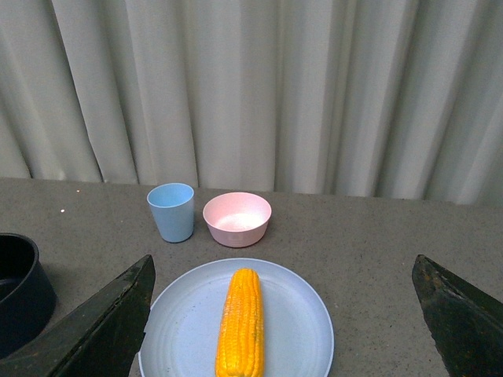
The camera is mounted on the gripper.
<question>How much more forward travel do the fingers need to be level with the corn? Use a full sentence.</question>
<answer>The along-axis distance from the fingertips to the corn works out to 0.152 m.</answer>
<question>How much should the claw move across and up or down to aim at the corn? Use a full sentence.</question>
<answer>To face the corn head-on, the hand should translate 0.020 m left and 0.229 m down.</answer>
